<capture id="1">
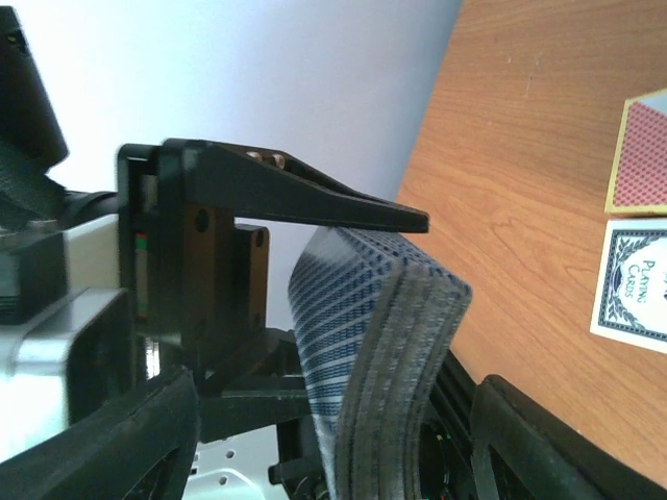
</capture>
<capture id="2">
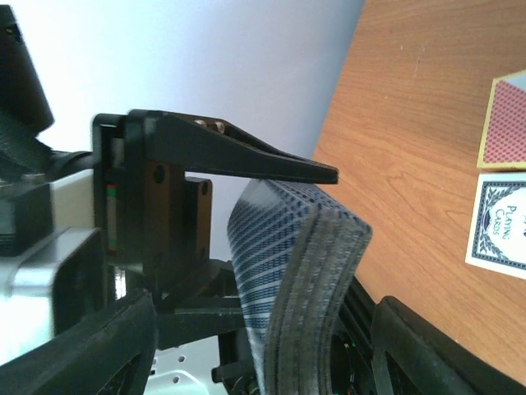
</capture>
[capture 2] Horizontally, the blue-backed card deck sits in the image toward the right.
